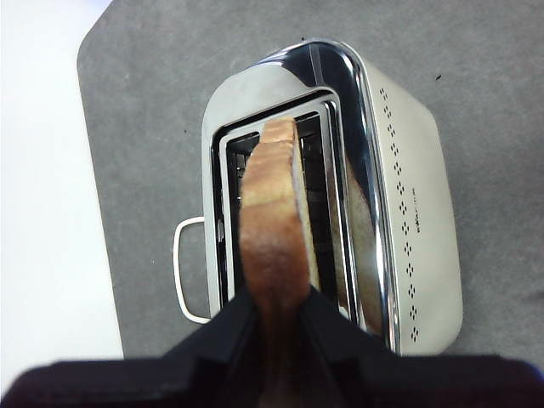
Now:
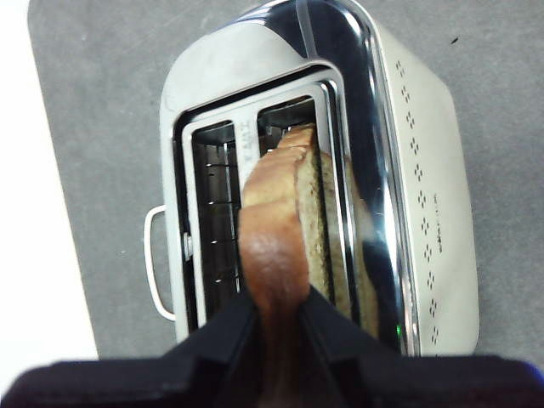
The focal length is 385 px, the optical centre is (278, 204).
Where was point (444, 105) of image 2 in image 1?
[426, 126]
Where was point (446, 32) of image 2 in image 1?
[432, 71]
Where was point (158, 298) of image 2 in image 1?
[184, 303]
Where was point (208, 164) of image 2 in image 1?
[238, 168]
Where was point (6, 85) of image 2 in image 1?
[56, 116]
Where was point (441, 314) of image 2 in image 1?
[418, 279]
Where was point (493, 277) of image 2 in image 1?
[475, 271]
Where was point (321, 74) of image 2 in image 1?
[325, 96]
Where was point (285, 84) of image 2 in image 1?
[298, 105]
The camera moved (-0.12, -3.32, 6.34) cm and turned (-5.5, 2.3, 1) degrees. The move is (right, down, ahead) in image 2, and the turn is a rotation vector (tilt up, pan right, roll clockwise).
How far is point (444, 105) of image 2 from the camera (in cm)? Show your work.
Match in image 1: (426, 126)
Lens distortion: small
Without the rotation = (426, 126) rotated by (5.5, -2.3, -1) degrees = (410, 86)
Disparity in x = 410 - 444 = -34 px
Pixels from centre = 410 - 278 = 132 px
Depth = (focal length * move right - pixels from centre * move ahead) / disparity = (385 * (-0.12) - 132 * 6.34) / (-34) = (-46.2 - 836.88) / (-34) = -883.08 / (-34) = 26.0 cm
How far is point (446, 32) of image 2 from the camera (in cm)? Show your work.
Match in image 1: (432, 71)
Lens distortion: small
Without the rotation = (432, 71) rotated by (5.5, -2.3, -1) degrees = (417, 28)
Disparity in x = 417 - 446 = -29 px
Pixels from centre = 417 - 278 = 139 px
Depth = (focal length * move right - pixels from centre * move ahead) / disparity = (385 * (-0.12) - 139 * 6.34) / (-29) = (-46.2 - 881.26) / (-29) = -927.46 / (-29) = 32.0 cm
